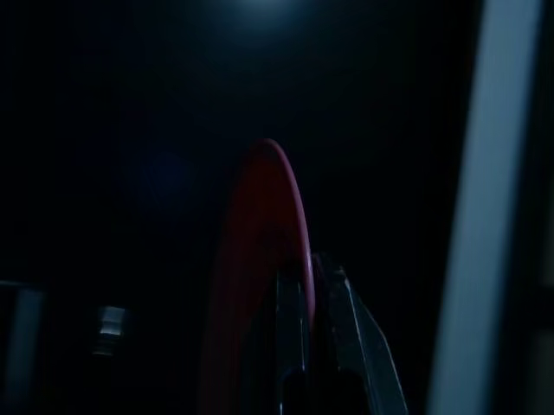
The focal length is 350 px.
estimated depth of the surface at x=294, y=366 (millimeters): 68
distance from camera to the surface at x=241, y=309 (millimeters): 181
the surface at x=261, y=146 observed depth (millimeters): 157
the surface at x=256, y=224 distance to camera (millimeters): 168
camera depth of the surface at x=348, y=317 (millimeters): 75
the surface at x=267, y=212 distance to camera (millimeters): 157
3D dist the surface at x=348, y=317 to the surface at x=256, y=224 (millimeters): 98
